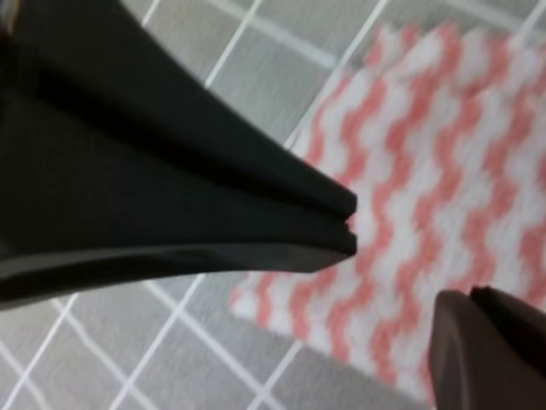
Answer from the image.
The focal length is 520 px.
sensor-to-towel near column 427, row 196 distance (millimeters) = 167
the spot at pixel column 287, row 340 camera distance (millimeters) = 187
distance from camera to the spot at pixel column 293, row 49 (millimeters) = 196
